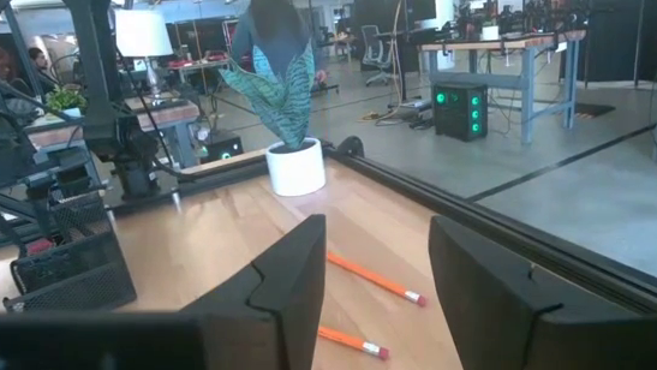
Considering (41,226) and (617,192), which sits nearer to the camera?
(41,226)

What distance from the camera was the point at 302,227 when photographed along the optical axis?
9.6 centimetres

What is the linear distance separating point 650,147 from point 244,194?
11.817 feet

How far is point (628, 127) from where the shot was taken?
3.430 meters

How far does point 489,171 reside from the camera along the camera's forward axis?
299.1 centimetres

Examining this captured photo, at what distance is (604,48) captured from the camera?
4191 millimetres

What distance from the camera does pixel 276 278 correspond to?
0.070 metres

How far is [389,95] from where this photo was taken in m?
5.017

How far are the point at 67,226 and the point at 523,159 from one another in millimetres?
3219

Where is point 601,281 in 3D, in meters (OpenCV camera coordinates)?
(0.250, 0.089, 0.347)

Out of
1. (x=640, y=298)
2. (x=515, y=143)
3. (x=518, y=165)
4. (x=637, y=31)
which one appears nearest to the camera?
(x=640, y=298)

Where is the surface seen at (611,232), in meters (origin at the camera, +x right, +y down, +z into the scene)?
(1.510, 0.253, 2.010)

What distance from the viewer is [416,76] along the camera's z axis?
4.791m

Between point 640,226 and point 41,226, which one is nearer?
point 41,226

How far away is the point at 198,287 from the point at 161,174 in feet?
1.368

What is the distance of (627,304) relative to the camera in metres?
0.324

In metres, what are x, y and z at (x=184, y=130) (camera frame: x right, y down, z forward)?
(-0.750, -0.287, 2.075)

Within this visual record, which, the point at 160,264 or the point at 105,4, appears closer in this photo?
the point at 160,264

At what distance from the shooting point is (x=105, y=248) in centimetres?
51.3

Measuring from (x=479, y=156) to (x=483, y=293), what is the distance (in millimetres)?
3462

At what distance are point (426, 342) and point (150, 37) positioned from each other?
2159 millimetres

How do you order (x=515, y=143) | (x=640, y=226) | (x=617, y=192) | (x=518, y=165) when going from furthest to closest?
(x=515, y=143)
(x=518, y=165)
(x=617, y=192)
(x=640, y=226)

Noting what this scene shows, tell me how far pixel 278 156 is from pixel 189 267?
0.751 feet
